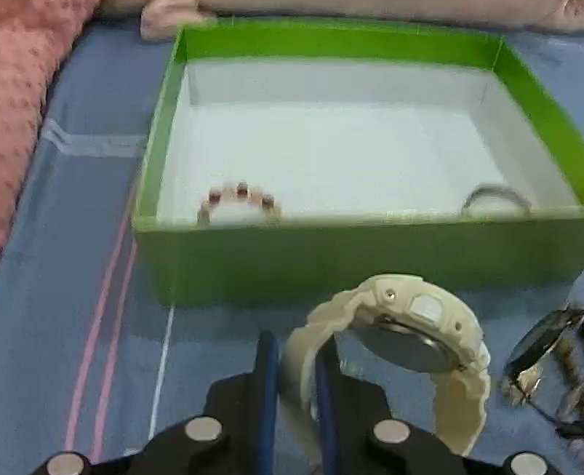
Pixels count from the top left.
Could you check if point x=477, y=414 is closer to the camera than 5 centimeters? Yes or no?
no
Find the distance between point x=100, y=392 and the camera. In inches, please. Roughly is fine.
~8 inches
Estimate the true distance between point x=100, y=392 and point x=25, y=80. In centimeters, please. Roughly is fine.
~26 centimeters
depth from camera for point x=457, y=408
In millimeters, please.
~125 millimeters
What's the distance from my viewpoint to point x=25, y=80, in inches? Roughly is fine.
~12 inches
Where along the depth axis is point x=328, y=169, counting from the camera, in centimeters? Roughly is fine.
~32 centimeters
